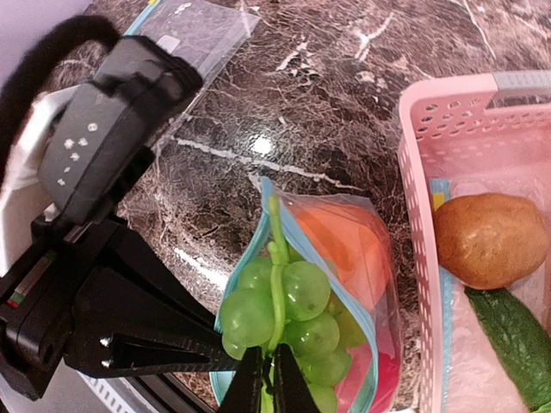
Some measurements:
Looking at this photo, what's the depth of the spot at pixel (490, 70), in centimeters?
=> 19 cm
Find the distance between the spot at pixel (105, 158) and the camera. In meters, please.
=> 0.06 m
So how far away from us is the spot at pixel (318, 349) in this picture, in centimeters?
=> 10 cm
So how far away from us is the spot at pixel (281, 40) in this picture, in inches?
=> 10 in
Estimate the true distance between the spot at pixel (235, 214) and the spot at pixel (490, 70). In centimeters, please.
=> 27 cm
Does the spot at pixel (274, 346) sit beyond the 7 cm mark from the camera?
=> Yep
